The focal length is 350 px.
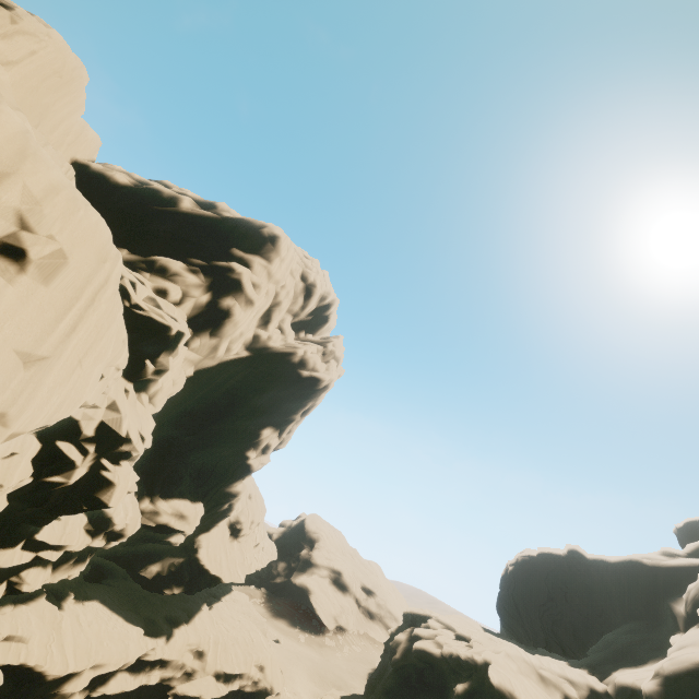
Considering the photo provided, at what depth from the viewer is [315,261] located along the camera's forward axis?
3912cm

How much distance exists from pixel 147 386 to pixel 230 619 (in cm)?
4138

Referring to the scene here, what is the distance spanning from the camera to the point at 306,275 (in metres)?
36.5

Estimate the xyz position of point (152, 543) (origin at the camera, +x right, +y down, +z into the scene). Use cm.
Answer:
(-2006, 1973, 3556)

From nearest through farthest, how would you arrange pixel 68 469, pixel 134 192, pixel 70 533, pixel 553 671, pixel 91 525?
1. pixel 68 469
2. pixel 70 533
3. pixel 91 525
4. pixel 134 192
5. pixel 553 671

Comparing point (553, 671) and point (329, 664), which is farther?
point (329, 664)

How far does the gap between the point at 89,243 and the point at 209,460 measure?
2976cm

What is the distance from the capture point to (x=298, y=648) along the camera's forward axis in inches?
2608

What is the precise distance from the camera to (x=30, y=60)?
16203mm

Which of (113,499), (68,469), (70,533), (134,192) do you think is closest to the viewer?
(68,469)

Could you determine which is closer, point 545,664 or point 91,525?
point 91,525

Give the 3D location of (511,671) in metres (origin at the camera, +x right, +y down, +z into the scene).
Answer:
(12.12, 24.03, 26.11)

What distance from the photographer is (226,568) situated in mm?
39375

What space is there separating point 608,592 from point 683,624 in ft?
37.2

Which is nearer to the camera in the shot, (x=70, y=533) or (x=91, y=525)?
(x=70, y=533)

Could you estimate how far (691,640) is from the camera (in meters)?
26.2

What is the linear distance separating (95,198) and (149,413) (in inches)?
649

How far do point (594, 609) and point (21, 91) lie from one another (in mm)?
65971

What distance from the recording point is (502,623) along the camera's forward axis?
164ft

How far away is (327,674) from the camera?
6047 cm

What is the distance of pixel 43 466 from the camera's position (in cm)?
1521

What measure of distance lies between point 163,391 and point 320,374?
56.8 feet

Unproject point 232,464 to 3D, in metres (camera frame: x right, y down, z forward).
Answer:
(-12.91, 12.67, 38.44)
